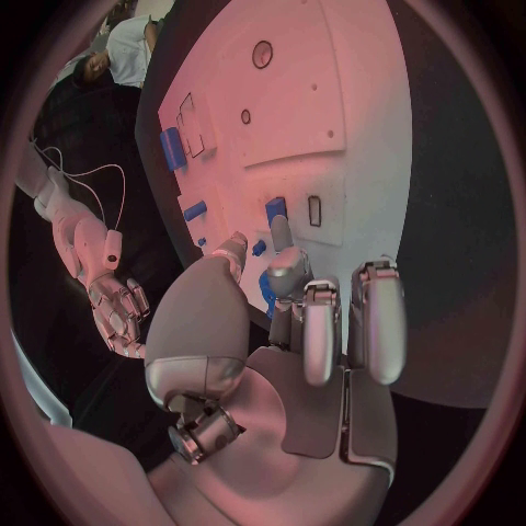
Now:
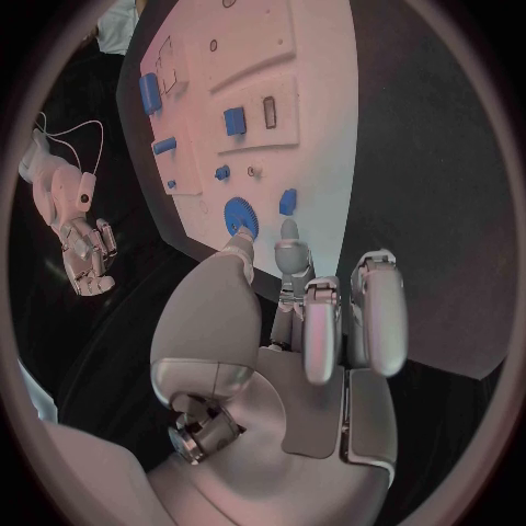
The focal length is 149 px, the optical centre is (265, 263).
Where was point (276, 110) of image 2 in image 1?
[322, 210]
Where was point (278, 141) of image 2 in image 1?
[322, 240]
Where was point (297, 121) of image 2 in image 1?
[343, 223]
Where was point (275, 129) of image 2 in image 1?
[319, 228]
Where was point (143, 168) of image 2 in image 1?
[167, 210]
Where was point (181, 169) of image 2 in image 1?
[212, 231]
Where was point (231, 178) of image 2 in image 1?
[268, 254]
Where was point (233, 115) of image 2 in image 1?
[276, 211]
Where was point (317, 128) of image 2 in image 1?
[361, 233]
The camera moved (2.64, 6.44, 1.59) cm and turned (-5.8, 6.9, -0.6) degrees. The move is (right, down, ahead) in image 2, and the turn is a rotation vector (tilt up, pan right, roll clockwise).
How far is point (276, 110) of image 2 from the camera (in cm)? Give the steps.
Same point in image 1: (322, 210)
Lens distortion: too large to triangulate
Depth by eye ≈ 11.2 cm
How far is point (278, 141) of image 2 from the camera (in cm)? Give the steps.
Same point in image 1: (322, 240)
Lens distortion: too large to triangulate
Depth by eye ≈ 12.9 cm
